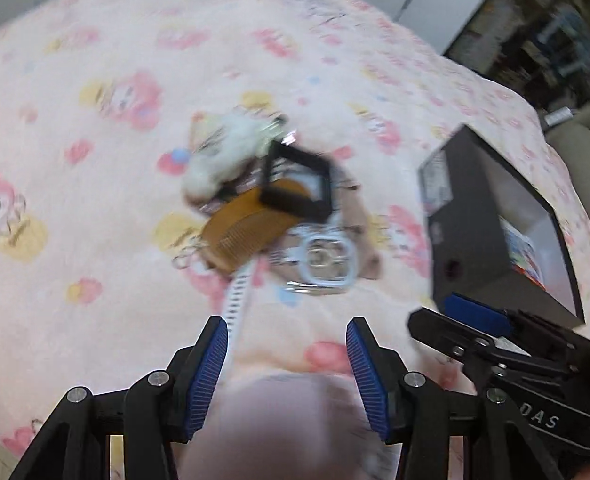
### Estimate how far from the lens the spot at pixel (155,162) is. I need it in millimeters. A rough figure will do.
roughly 231mm

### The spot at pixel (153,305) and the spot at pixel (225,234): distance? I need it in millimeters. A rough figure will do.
roughly 74mm

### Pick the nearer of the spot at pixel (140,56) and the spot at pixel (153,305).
the spot at pixel (153,305)

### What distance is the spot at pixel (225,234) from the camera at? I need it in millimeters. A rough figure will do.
roughly 213mm

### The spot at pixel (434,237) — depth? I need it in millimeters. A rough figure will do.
roughly 316mm

